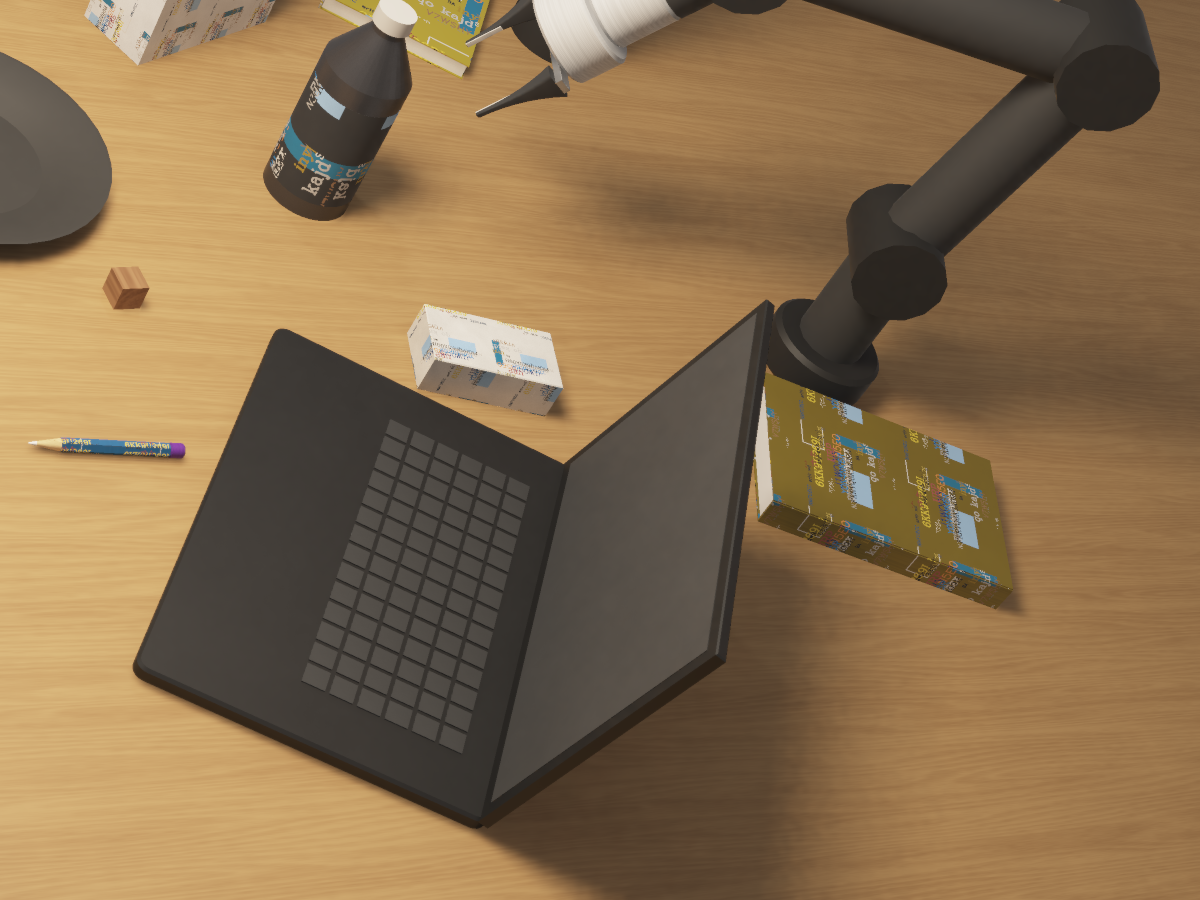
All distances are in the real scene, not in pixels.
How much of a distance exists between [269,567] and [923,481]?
61.1 centimetres

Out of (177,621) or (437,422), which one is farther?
(437,422)

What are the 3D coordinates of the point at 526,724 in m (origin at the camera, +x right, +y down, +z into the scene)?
(-0.046, 0.172, 1.435)

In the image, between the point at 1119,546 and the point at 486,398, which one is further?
the point at 1119,546

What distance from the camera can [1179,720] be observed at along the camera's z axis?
1835 millimetres

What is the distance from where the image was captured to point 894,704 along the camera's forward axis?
168.2cm

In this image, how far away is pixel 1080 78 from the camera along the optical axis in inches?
66.09

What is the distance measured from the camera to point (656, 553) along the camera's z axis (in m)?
1.438

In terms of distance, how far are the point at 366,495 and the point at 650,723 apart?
24.7cm

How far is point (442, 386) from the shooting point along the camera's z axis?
1.670 meters

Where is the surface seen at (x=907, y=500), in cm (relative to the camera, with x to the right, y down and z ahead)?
(24.5, 4.0, 181.9)

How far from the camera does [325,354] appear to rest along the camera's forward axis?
5.340ft

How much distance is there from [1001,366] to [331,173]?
68.3 centimetres

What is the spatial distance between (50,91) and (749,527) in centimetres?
61.2

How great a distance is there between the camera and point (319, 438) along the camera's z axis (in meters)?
1.566

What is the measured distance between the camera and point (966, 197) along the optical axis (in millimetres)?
1769

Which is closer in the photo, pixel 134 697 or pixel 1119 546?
pixel 134 697
